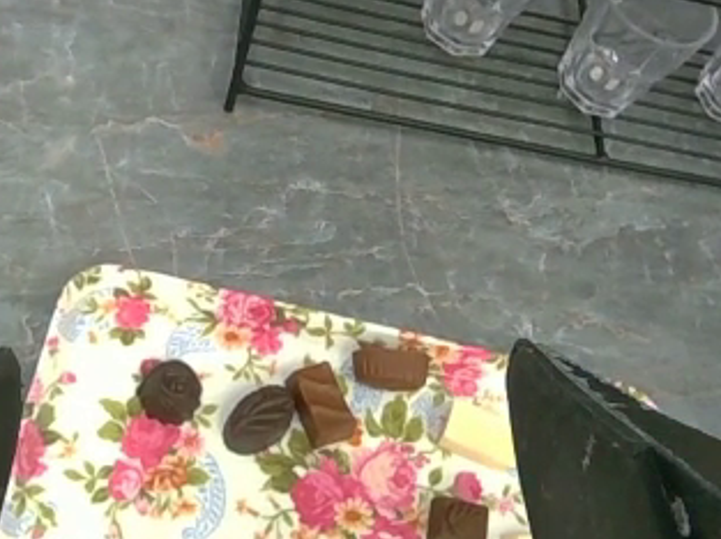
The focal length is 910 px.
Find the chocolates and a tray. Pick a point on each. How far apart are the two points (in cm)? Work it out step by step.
Chocolates: at (259, 418), depth ≈ 40.1 cm
Tray: at (100, 461), depth ≈ 38.9 cm
Difference in the image plane ≈ 7.0 cm
Depth difference = 40.1 − 38.9 = 1.2 cm
Distance = √(difference in the image plane² + depth difference²) = √(7.0² + 1.2²) = 7.1 cm
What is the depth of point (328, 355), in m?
0.432
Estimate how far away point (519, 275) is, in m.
0.478
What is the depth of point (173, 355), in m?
0.418
